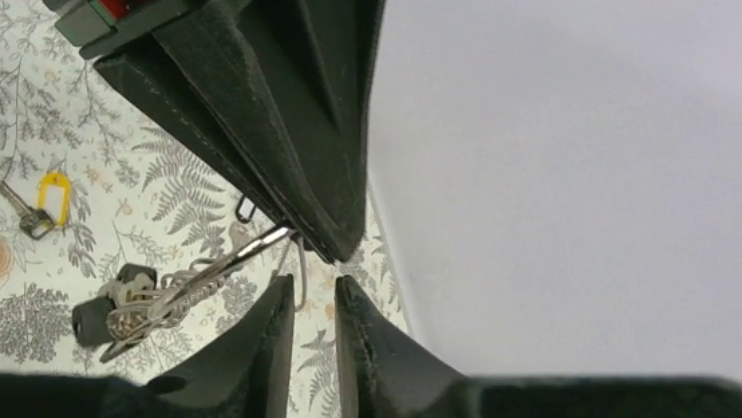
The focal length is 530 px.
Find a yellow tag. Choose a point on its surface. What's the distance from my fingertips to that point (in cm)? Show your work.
Where the fingertips would meet: at (315, 285), depth ≈ 14.9 cm
Yellow tag: at (55, 186), depth ≈ 43.2 cm
Ahead = object depth − fingertip depth = 43.2 − 14.9 = 28.3 cm
Right of the fingertips ≈ -21.7 cm
Down from the fingertips ≈ -4.6 cm
Distance = √(ahead² + right² + down²) = √(28.3² + (-21.7)² + (-4.6)²) = 36.0 cm
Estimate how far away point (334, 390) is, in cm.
59.8
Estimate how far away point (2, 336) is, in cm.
36.9
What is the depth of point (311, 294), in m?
0.622
